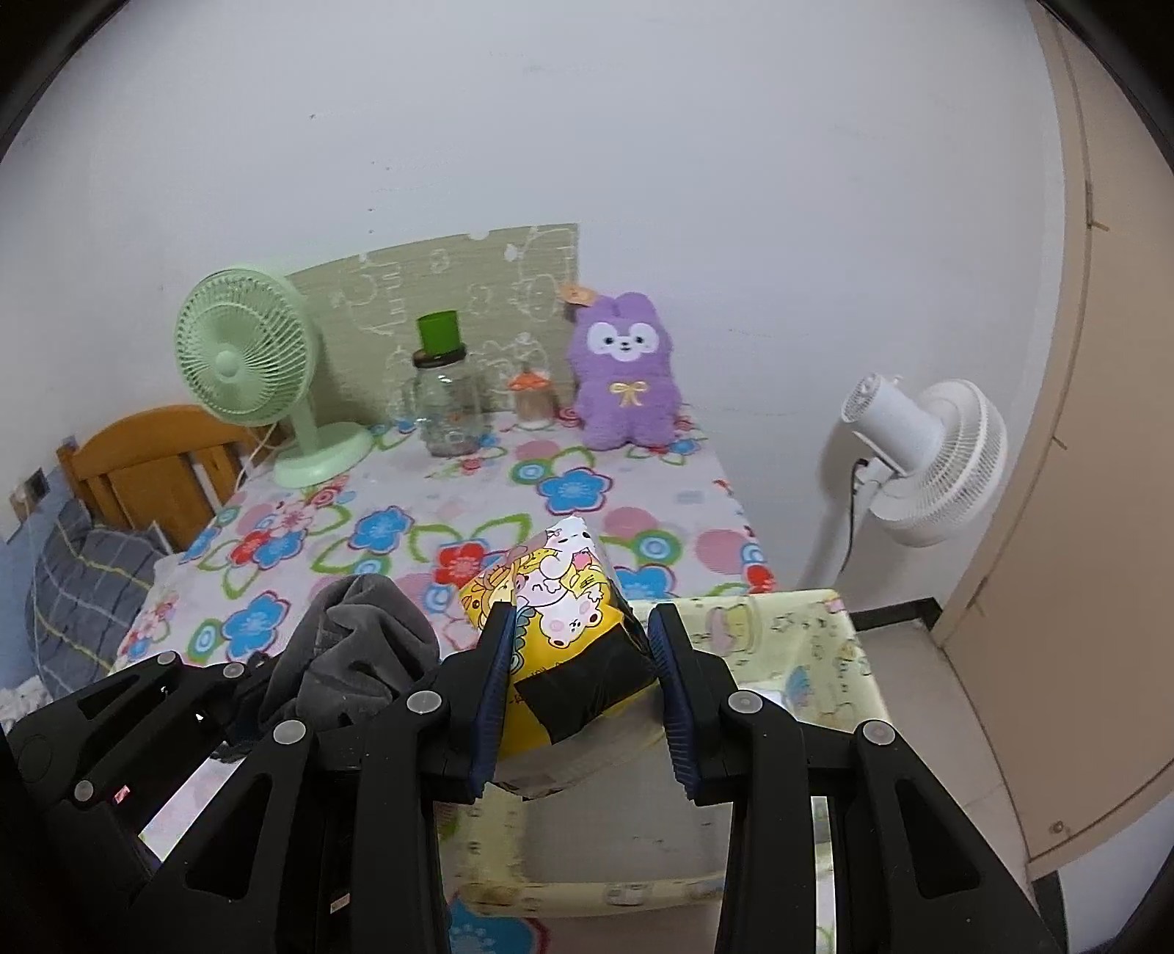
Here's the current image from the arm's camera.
Question: If the gripper is at the image centre, which way, right or left, must it move in the image to get away from the green fan?
Answer: right

Question: Suppose this picture is shown in a mirrored, selfie-style preview. Does the purple plush appear on the left or right side of the green fan?
Answer: left

